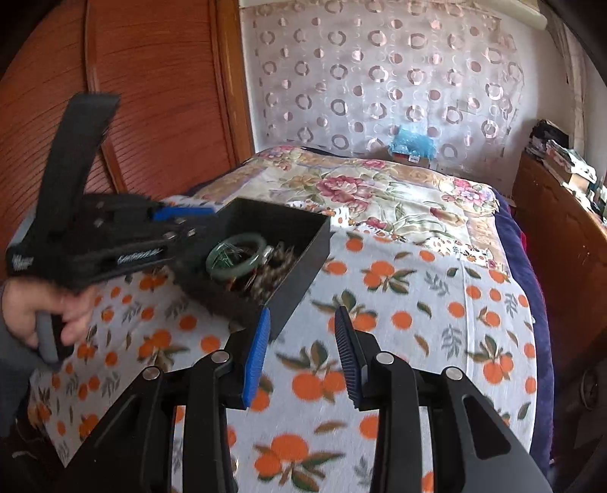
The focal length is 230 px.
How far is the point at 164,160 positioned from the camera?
85.8 cm

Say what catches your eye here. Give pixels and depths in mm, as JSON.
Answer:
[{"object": "orange-print cloth", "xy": [417, 323], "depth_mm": 200}]

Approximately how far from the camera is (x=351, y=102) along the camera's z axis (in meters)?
1.582

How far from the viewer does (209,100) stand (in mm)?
953

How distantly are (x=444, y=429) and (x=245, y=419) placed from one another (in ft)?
0.502

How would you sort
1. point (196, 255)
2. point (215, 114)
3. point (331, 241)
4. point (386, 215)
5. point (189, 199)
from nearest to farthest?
point (196, 255) < point (331, 241) < point (189, 199) < point (386, 215) < point (215, 114)

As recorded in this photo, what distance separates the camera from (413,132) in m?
1.545

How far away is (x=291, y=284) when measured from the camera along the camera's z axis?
193mm

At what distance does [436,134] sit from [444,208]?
107.8 cm

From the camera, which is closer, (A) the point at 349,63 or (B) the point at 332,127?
(A) the point at 349,63

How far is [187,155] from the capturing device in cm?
97.2

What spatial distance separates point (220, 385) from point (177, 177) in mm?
1137

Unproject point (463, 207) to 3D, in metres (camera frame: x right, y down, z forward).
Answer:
(0.737, -0.220, 0.865)

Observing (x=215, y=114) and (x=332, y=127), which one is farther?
(x=332, y=127)

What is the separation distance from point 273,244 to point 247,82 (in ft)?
7.360

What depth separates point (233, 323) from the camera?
215mm

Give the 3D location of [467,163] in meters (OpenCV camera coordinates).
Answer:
(1.332, -0.743, 1.426)

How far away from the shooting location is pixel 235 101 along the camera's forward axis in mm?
1721
